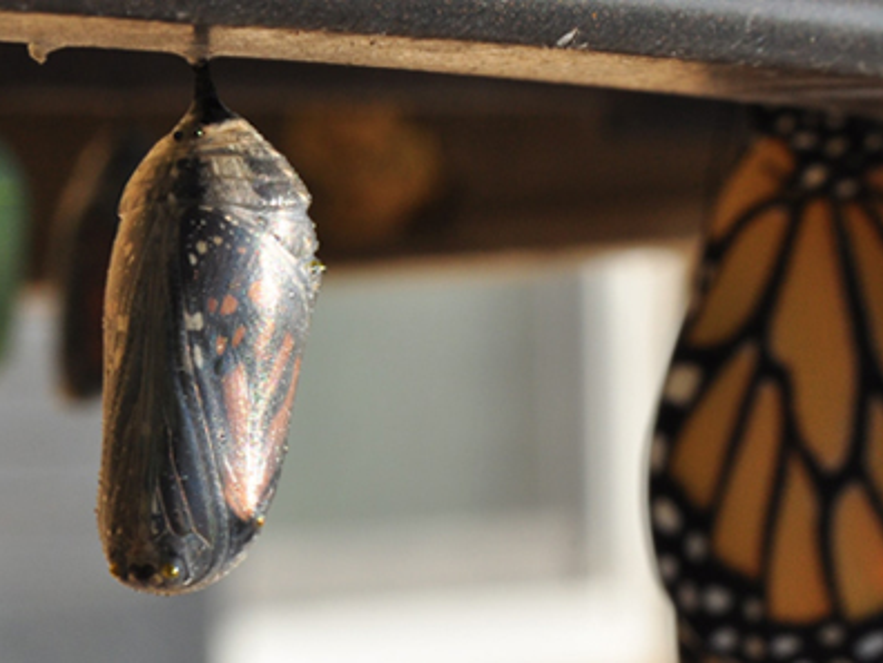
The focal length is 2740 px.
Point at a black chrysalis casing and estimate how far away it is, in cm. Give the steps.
Pixel: (201, 349)
Edges: (170, 590), (206, 72)
Apparent size = √((206 − 170)² + (590 − 72)²) = 519 px
Real size ≈ 2.9 cm
Distance from the camera = focal length × real size / apparent size = 2740 × 2.9 / 519 = 15.3 cm
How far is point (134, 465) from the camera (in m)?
0.151
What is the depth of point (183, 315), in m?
0.152
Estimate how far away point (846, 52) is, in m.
0.160
